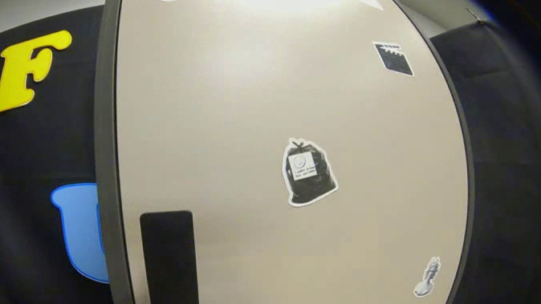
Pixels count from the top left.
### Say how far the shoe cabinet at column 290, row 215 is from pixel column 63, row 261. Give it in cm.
around 64.6 cm

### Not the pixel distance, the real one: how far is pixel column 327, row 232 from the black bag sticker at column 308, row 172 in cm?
around 5.5 cm

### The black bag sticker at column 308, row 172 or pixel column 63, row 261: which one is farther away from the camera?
pixel column 63, row 261

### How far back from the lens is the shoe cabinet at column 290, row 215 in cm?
around 18.9 cm

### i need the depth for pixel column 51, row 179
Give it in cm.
around 49.8 cm

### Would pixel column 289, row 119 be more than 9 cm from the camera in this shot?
yep

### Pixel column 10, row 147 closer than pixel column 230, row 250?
nope

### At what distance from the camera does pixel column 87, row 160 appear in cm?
around 54.2 cm

